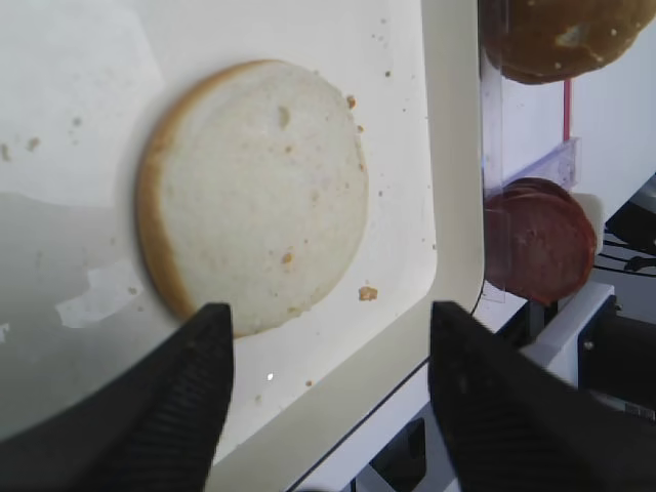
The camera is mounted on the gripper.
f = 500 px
1. Please determine how far apart the spot at pixel <104, 114> and the spot at pixel <309, 274> are. (Unit: inches) Reply in plain English.
~3.5 inches
2. What is the distance between the camera and the spot at pixel <219, 359> in inches? Reply in plain English.
4.2 inches from the camera.
3. How far from the camera would you say the spot at pixel <104, 114> is in inches? Reply in plain English.
5.5 inches from the camera.
4. Measure the spot at pixel <421, 99> to the spot at pixel <57, 393>, straight line. (Unit: inches) Reply in plain English.
That's roughly 7.7 inches.
5. How big is the depth gap between the spot at pixel <421, 99> and the spot at pixel <57, 393> in inches? Reply in plain English.
My estimate is 4.2 inches.
6. What's the depth of the spot at pixel <148, 224> in this frame in inches? Reply in plain English.
I'd estimate 5.7 inches.
7. Guess how far the spot at pixel <81, 81> is from the lens. (Unit: inches) Reply in plain English.
Roughly 5.3 inches.
